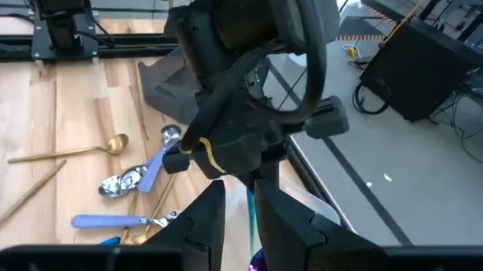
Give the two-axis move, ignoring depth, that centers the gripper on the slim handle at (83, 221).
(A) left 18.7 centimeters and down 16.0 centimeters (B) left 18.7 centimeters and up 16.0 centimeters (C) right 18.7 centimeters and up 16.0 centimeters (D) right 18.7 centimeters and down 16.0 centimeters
A
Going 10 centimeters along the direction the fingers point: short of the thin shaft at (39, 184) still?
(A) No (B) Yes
B
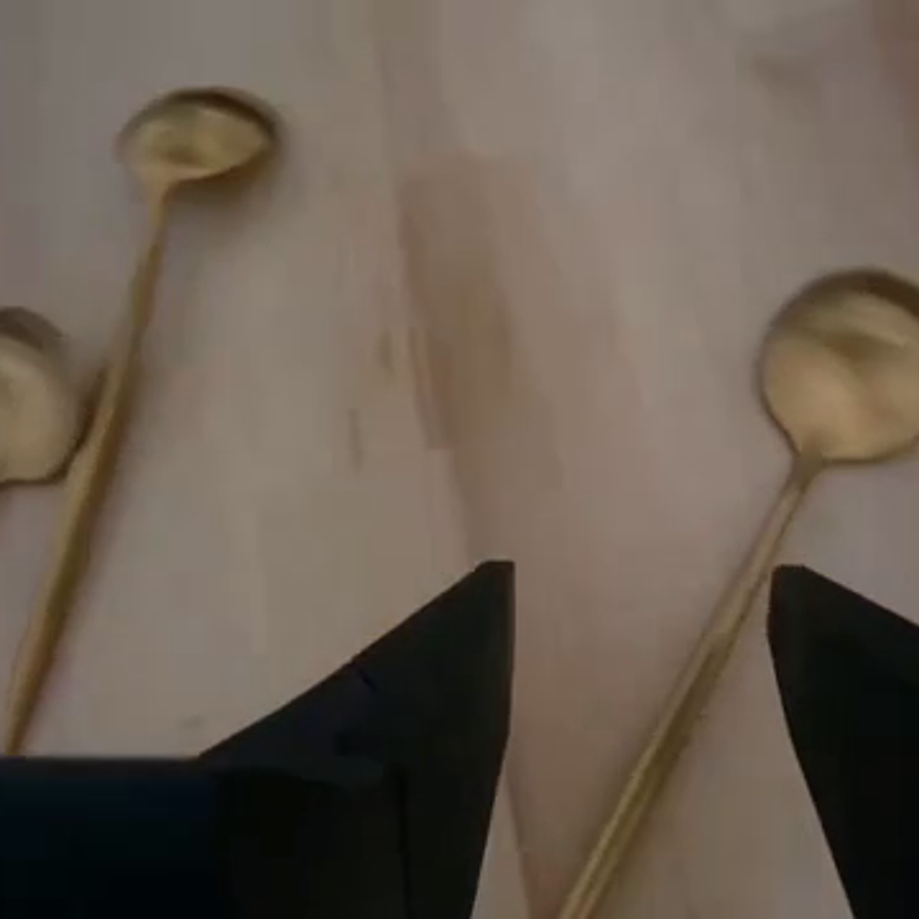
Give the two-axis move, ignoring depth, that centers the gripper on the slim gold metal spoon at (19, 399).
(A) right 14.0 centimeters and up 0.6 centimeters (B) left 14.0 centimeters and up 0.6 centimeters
B
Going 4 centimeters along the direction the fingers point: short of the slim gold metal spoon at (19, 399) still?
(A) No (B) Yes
B
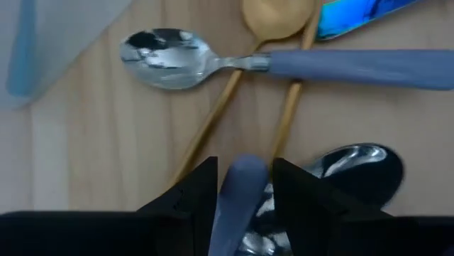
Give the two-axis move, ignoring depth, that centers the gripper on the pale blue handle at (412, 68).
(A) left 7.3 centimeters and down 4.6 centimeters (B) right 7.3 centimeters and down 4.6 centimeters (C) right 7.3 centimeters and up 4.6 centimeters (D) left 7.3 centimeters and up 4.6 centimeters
C
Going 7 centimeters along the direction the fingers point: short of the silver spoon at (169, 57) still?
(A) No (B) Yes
A
